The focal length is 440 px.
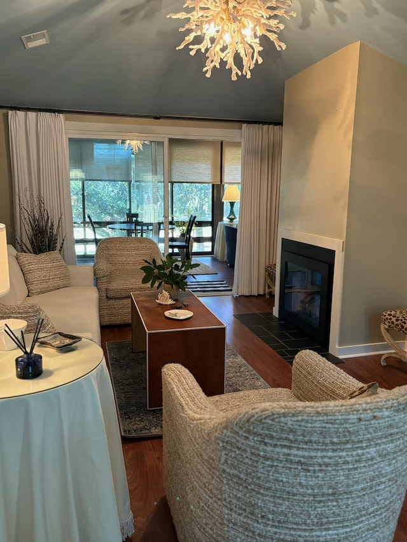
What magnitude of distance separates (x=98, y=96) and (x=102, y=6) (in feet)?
5.16

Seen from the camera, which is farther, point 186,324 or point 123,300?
point 123,300

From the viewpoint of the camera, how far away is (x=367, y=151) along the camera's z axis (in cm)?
358

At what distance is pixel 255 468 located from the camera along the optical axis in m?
1.13

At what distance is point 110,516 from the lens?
1610 mm

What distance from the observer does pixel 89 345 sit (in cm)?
201

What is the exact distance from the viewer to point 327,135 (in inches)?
153

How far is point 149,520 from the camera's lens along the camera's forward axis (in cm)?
194

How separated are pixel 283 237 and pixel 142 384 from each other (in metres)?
2.35

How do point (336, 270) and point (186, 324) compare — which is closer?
point (186, 324)

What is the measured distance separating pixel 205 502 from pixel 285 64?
4.38 m

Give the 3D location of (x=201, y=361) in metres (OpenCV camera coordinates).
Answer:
(-0.01, 0.59, 2.87)

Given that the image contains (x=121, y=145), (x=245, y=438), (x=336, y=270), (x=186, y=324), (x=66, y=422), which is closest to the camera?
(x=245, y=438)

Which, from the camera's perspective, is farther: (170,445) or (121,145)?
(121,145)

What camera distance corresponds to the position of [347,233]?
3650 millimetres

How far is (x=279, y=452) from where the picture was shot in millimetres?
1091

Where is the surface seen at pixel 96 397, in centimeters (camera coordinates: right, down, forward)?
(-40, 47, 164)

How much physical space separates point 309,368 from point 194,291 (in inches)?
169

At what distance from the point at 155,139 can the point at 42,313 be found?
383 centimetres

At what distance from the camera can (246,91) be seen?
5.21 metres

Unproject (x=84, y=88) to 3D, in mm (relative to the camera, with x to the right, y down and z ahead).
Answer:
(-1312, -2008, 4836)

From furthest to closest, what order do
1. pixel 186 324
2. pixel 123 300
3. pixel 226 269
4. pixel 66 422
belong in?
pixel 226 269
pixel 123 300
pixel 186 324
pixel 66 422

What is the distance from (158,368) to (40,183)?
3418mm
